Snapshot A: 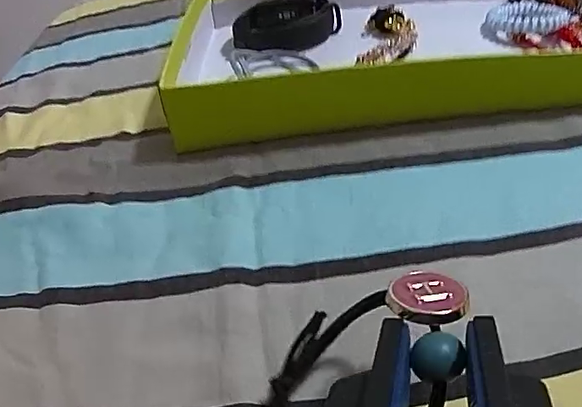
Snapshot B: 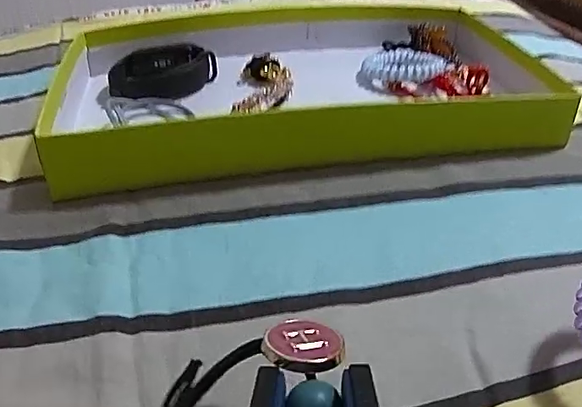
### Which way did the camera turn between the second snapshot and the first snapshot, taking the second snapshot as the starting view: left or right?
left

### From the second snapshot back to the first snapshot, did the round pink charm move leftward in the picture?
no

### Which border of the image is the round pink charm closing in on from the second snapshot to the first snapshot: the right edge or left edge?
right edge

